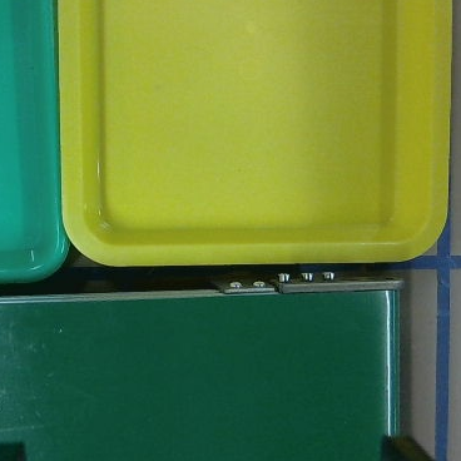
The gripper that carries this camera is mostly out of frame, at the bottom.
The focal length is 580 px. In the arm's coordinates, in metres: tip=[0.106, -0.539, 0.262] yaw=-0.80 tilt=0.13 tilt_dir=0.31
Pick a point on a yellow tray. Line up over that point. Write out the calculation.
Yellow tray: at (256, 87)
Where the gripper would land: (159, 339)
Error right in the picture ≈ 0.077 m
Error up in the picture ≈ 0.169 m
Picture right, in the arm's axes = (cos(yaw), sin(yaw)) = (cos(-0.80), sin(-0.80)) = (0.697, -0.717)
Picture up, in the arm's axes = (-sin(yaw), cos(yaw)) = (0.717, 0.697)
Move = error right · picture right + error up · picture up = 0.077 · (0.697, -0.717) + 0.169 · (0.717, 0.697) = (0.175, 0.063) m
New position = tip + move = (0.106, -0.539) + (0.175, 0.063) = (0.281, -0.476) m
Distance to move = √(0.175² + 0.063²) = 0.186 m
Lined up before the move (within 0.02 m)? 0.186 ≥ 0.02, so no
